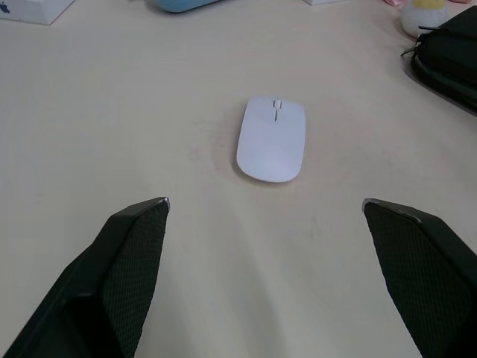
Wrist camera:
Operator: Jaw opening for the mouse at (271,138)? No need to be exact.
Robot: approx. 56 millimetres
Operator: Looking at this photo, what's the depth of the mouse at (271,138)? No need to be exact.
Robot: approx. 256 millimetres
